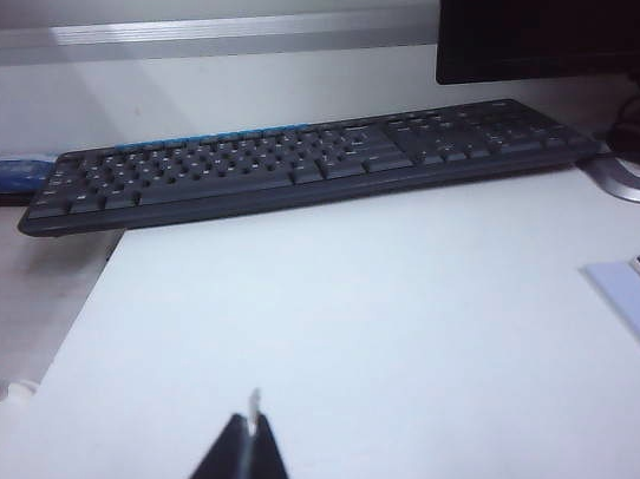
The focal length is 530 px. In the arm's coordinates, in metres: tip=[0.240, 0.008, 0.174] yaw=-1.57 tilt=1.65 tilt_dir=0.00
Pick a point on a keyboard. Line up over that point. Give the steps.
Keyboard: pixel (306, 157)
Where the gripper would land: below the picture
Gap right in the picture ≈ 0.005 m
Gap up in the picture ≈ 0.345 m
Picture right, in the arm's axes = (cos(yaw), sin(yaw)) = (cos(-1.57), sin(-1.57)) = (0.001, -1.000)
Picture up, in the arm's axes = (-sin(yaw), cos(yaw)) = (1.000, 0.001)
Move = gap right * picture right + gap up * picture up = 0.005 * (0.001, -1.000) + 0.345 * (1.000, 0.001) = (0.345, -0.005) m
Goal = tip + move = (0.240, 0.008) + (0.345, -0.005) = (0.585, 0.003) m
Distance to move = sqrt(0.345^2 + (-0.005)^2) = 0.345 m
Lined up to begin with (within 0.02 m)? 0.345 >= 0.02, so no
